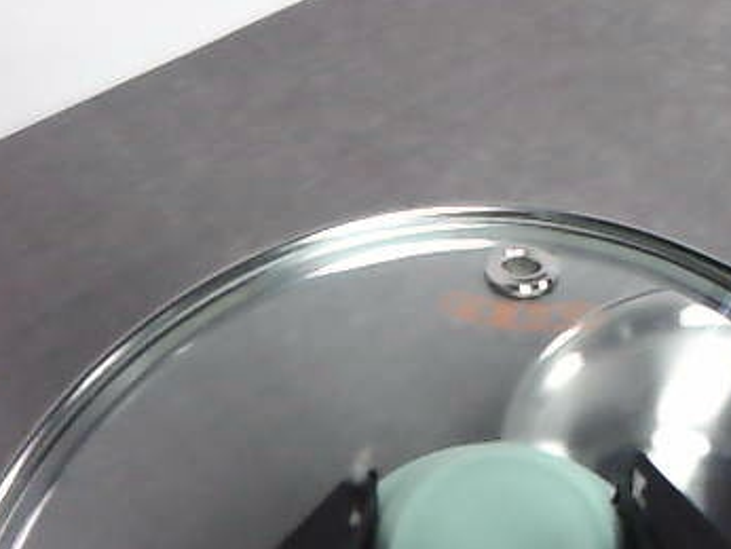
(1) Work out whether the surface at column 607, row 26 or the surface at column 607, row 193 is the more distant one.
Solution: the surface at column 607, row 26
(2) need distance the surface at column 98, row 184 to the surface at column 607, row 26
Round it.
Solution: 0.35 m
(3) How far off is the surface at column 643, row 440 from whoever took this picture? Round it.
Solution: 0.15 m
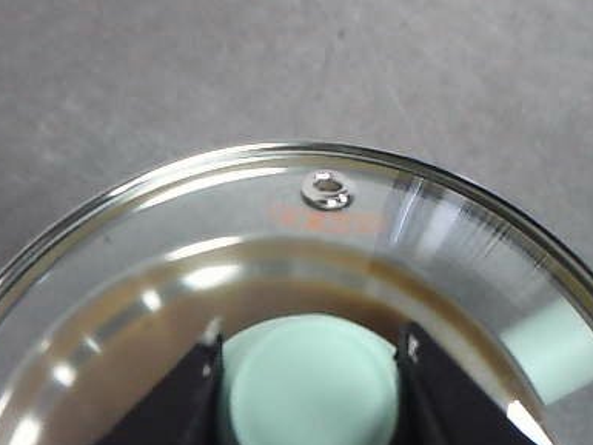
(4) Work out whether the surface at column 179, row 71 or the surface at column 476, row 230 is the more distant one.
Solution: the surface at column 179, row 71
(5) need distance the surface at column 302, row 182 to the surface at column 179, row 71
Round it.
Solution: 0.32 m
(6) How far off is the surface at column 472, row 130 from whoever took this picture? Round it.
Solution: 0.45 m
